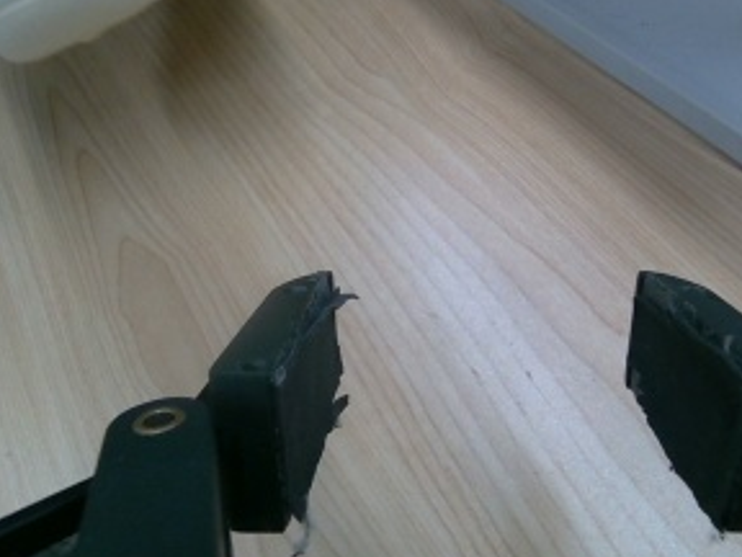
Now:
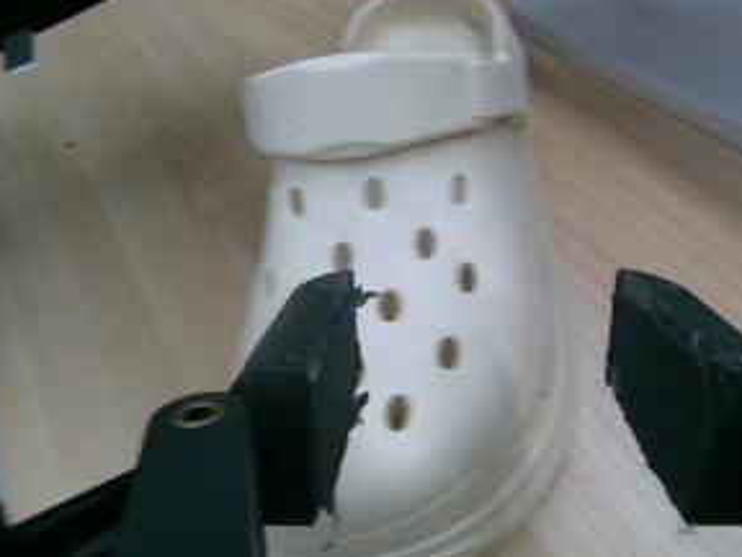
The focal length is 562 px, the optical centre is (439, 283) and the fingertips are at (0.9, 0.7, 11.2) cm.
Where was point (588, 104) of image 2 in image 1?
[508, 50]
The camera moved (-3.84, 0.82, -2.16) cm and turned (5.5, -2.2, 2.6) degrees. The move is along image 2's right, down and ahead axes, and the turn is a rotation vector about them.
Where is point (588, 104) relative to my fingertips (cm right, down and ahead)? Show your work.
In image 1: (508, 50)
Lens distortion: small
With the camera's turn undone = (508, 50) rotated by (-5.5, 2.2, -2.6) degrees = (518, 107)
Parallax in x = 518 - 588 = -70 px
Pixels from centre = 518 - 439 = 79 px
Depth = (focal length · move right - pixels from centre · move ahead) / parallax = (562 · (-3.84) - 79 · (-2.16)) / (-70) = (-2158.08 - (-170.64)) / (-70) = -1987.44 / (-70) = 28.4 cm
Right of the camera = (x - centre x) · depth / focal length = (588 - 439) · 28.4 / 562 = 7.5 cm
Down from the camera = (y - centre y) · depth / focal length = (104 - 283) · 28.4 / 562 = -9.0 cm
From the fingertips = (right, down, depth) - fingertips = (7.5, -9.0, 28.4) - (0.9, 0.7, 11.2) = (6.6, -9.7, 17.2) cm
If I closed now, would that point be between the fingertips? no
